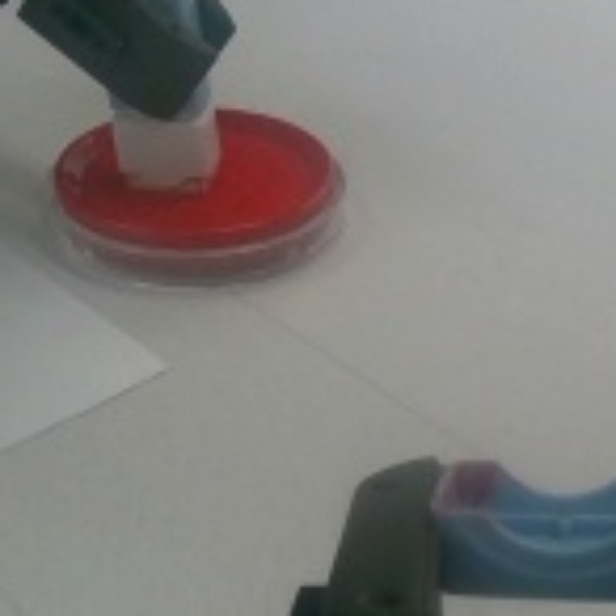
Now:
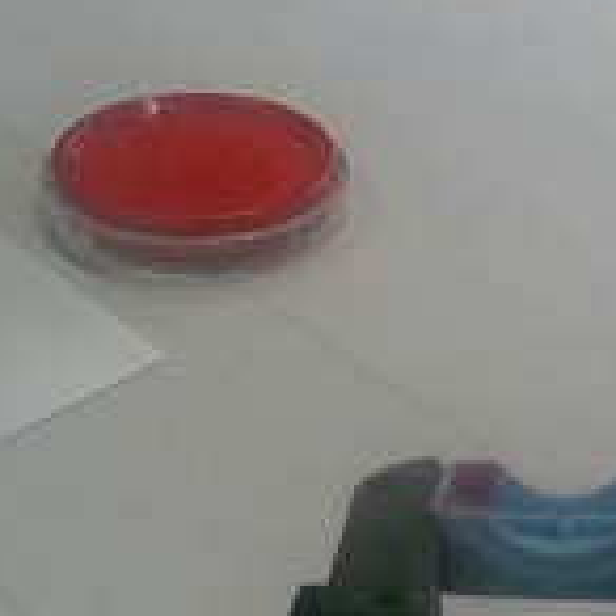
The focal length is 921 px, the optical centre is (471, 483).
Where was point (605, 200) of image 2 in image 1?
[598, 211]
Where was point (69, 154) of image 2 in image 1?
[71, 168]
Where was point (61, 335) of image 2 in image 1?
[65, 346]
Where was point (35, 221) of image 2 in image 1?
[39, 235]
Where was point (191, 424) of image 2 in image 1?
[194, 432]
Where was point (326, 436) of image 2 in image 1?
[326, 444]
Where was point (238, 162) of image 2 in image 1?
[237, 176]
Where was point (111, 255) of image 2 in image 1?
[114, 267]
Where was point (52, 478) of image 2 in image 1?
[58, 486]
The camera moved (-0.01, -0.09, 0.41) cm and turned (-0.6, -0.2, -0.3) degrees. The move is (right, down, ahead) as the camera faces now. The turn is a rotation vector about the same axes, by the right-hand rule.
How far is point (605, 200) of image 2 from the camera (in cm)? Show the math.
In image 1: (598, 211)
Lens distortion: small
Corrected for the turn = (598, 211) rotated by (0.6, 0.2, 0.3) degrees = (603, 201)
Disparity in x = 603 − 605 = -2 px, too small to triangulate
Depth ≈ 28.2 cm
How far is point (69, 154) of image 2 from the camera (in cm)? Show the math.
In image 1: (71, 168)
Lens distortion: small
Corrected for the turn = (71, 168) rotated by (0.6, 0.2, 0.3) degrees = (75, 156)
Disparity in x = 75 − 69 = 6 px, too small to triangulate
Depth ≈ 24.3 cm
